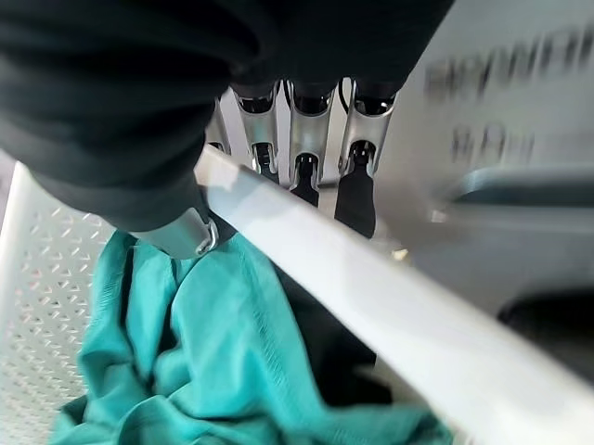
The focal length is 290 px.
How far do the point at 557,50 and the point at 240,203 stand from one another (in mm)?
149

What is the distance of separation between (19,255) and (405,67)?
0.577 feet

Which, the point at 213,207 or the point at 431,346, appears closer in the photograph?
the point at 431,346

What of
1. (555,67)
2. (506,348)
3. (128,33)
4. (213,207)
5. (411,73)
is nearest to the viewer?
(128,33)

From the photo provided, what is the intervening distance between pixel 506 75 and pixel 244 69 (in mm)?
146

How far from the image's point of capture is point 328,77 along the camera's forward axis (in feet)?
0.24

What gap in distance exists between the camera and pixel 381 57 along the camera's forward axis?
68 mm

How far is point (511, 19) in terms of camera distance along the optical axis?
0.395ft

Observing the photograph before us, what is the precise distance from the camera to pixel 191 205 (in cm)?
7.7

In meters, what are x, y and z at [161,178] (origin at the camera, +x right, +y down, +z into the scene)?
(-0.025, -0.012, 0.060)

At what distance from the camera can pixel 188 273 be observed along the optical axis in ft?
0.42

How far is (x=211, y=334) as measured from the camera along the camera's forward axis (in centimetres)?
11.2

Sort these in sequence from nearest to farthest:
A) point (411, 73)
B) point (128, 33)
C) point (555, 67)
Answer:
point (128, 33) → point (555, 67) → point (411, 73)

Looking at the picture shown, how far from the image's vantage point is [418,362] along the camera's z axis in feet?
0.23

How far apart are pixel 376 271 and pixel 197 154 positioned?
51 millimetres

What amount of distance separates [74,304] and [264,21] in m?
0.18

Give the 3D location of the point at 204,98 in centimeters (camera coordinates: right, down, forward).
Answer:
(-1.4, -2.5, 5.4)

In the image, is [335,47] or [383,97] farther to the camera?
[383,97]

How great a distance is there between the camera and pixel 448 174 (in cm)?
20.6

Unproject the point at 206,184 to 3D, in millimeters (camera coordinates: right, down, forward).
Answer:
(-24, -17, 93)

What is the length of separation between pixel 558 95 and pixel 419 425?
16.0 cm

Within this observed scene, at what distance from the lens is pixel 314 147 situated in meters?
0.14
